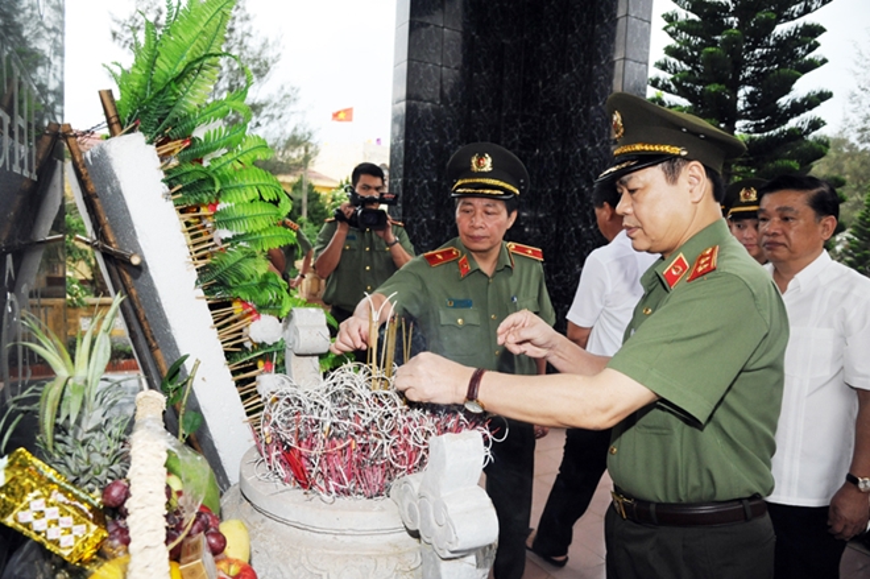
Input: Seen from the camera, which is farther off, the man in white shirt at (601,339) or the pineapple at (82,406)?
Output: I'd go with the man in white shirt.
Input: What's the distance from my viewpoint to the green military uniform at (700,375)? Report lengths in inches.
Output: Around 57.1 in.
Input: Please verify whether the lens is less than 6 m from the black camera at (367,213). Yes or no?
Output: Yes
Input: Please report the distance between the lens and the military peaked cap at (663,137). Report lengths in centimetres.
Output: Close to 160.8 cm.
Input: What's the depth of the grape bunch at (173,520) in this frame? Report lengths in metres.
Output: The grape bunch at (173,520) sits about 1.246 m away.
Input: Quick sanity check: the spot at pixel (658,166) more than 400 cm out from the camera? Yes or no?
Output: No
